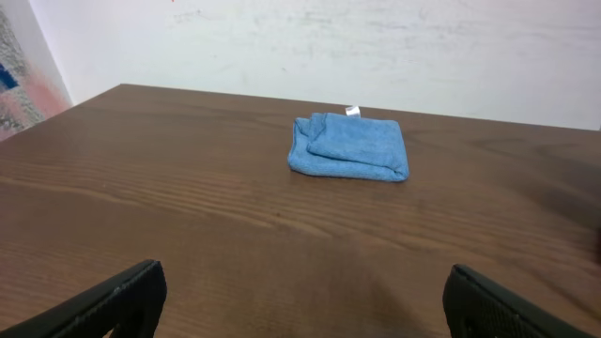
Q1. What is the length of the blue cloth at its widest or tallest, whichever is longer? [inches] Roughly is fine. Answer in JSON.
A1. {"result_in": 6}

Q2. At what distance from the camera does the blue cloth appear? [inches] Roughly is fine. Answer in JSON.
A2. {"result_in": 16}

